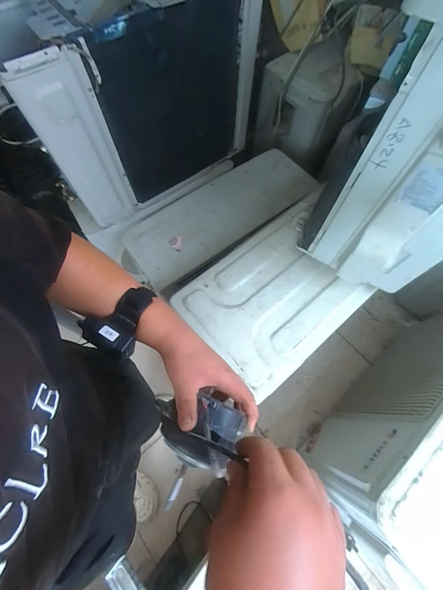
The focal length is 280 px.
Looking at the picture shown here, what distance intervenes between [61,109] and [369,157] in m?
0.635

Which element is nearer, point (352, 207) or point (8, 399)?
point (8, 399)

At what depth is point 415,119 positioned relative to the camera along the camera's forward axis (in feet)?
1.216

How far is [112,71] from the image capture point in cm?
59.4

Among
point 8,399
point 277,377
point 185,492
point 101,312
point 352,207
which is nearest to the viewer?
point 8,399

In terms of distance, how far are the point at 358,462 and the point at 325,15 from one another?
1.434 metres

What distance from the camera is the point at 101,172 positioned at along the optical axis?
0.746 metres

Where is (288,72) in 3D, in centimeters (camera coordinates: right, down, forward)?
(28.4, -94.3, 109.3)

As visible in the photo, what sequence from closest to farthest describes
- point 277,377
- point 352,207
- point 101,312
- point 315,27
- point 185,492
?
1. point 101,312
2. point 352,207
3. point 277,377
4. point 315,27
5. point 185,492

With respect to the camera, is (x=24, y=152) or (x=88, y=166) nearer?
(x=88, y=166)

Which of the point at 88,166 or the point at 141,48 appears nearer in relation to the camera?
the point at 141,48

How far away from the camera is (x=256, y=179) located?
103.3cm

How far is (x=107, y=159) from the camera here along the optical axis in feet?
2.377

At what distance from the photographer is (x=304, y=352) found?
68.9 centimetres

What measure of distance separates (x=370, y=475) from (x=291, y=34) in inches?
59.29

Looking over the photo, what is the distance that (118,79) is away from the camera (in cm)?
61.7

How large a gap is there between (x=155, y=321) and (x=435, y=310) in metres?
1.355

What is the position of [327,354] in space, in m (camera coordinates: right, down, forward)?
(0.508, 0.277, 1.368)

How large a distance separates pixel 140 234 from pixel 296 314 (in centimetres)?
59.9

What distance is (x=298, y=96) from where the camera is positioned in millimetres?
1066

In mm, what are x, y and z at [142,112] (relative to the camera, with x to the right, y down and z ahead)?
(-216, -498, 703)

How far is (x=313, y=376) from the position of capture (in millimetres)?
1328

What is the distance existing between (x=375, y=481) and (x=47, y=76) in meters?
1.095
